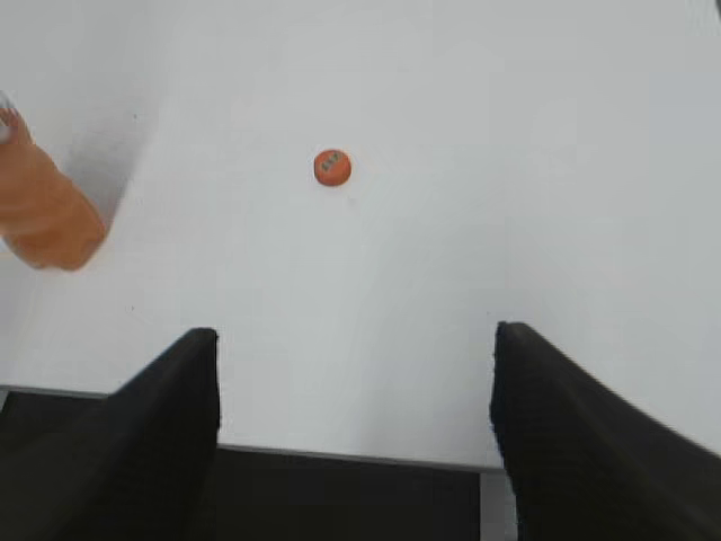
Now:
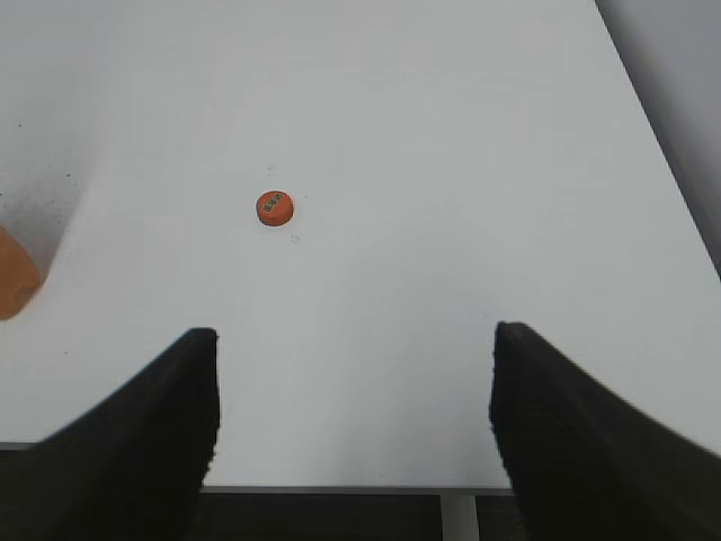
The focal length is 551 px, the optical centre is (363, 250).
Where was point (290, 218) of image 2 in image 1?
[346, 178]
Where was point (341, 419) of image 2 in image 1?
[391, 389]
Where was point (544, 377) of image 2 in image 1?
on the gripper
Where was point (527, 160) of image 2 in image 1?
[604, 124]
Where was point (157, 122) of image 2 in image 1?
[216, 70]
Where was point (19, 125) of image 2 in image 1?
[83, 70]
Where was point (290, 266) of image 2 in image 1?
[345, 229]
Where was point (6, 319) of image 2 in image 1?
[72, 270]
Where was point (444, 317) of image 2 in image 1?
[501, 292]
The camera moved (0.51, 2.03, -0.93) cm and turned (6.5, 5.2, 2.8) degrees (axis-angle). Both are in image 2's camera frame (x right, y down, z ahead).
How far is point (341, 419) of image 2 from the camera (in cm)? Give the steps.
Same point in image 1: (391, 389)
Lens distortion: small
With the camera's turn undone = (391, 389) rotated by (-6.5, -5.2, -2.8) degrees = (350, 457)
Shift in y = 457 - 419 = 38 px
Pixels from centre = 457 - 250 = 207 px
Depth = (focal length × move down - pixels from centre × move ahead) / shift = (551 × 2.03 - 207 × (-0.93)) / 38 = (1118.53 - (-192.51)) / 38 = 1311.04 / 38 = 34.5 cm
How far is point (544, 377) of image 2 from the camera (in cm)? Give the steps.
Same point in image 1: it moves with the camera, so can't triangulate
Depth ≈ 9.3 cm
